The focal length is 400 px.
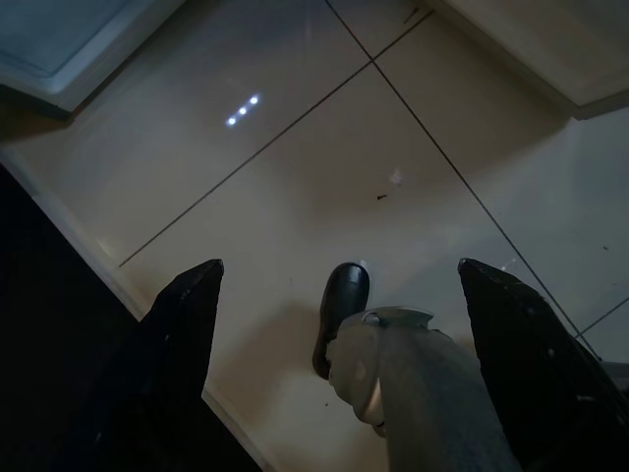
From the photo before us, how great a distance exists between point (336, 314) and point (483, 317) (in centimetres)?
55.4

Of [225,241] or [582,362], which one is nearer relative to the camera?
[582,362]

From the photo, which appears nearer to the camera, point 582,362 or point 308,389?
point 582,362

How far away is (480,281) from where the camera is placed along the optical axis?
0.330 feet

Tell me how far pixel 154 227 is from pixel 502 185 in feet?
1.897

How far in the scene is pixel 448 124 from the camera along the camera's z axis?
647 mm

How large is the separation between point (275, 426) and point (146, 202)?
432 millimetres

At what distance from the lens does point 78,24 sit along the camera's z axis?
52.8cm

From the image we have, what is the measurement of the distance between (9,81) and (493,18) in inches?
25.04

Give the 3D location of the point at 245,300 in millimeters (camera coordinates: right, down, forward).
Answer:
(-119, 110, 661)

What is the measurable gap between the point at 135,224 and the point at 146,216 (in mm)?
24

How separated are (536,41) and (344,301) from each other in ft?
1.511

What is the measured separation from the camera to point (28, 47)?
508 mm

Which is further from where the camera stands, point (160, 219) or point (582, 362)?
point (160, 219)

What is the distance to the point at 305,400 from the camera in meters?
0.668

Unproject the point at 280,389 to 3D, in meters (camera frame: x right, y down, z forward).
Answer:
(-0.061, 0.262, 0.666)

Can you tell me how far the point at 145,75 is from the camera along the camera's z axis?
0.637 m

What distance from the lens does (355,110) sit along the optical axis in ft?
2.117

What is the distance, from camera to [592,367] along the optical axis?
0.226 feet

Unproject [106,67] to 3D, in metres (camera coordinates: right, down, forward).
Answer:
(-0.318, -0.252, 0.597)

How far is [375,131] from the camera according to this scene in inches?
25.49
